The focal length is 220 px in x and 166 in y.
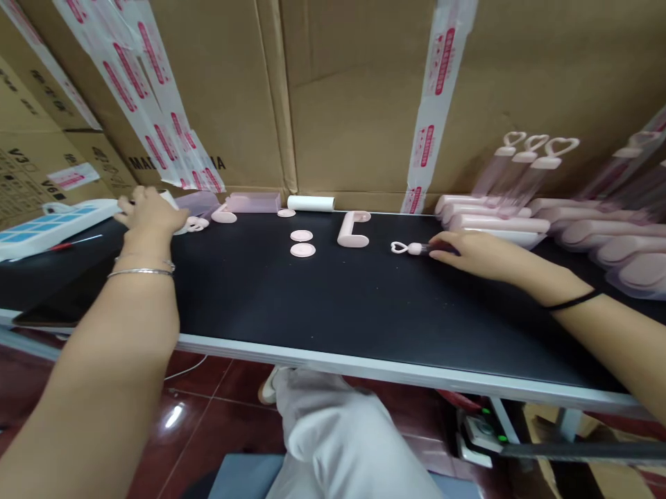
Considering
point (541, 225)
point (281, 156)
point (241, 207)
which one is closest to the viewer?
point (541, 225)

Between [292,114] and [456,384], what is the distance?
0.52 m

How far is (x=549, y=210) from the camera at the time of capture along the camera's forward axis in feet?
1.36

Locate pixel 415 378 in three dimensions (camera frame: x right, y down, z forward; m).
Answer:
(0.067, 0.143, 0.193)

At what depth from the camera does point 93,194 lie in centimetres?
47.4

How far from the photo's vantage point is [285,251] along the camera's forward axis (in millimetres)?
346

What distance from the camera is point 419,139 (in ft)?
1.28

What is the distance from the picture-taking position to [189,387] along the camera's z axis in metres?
0.79

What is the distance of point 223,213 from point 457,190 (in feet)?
1.53

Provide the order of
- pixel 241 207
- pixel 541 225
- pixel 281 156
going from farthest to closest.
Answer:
1. pixel 241 207
2. pixel 281 156
3. pixel 541 225

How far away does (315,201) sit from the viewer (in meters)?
0.46

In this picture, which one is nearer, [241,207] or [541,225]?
[541,225]

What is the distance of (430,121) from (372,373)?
0.47 meters

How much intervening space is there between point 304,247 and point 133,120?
46.6 centimetres

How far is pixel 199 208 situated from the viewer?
467 millimetres

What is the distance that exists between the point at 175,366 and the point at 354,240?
115.2 cm

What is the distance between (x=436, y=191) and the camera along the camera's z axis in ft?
1.51

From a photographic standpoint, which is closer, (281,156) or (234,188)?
(281,156)

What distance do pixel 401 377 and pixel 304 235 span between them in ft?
0.91

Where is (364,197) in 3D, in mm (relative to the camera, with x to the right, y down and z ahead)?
(66, -149, 482)

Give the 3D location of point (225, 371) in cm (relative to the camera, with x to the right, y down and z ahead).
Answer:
(-41.0, 60.9, 80.5)

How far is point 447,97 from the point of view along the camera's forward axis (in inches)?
13.63
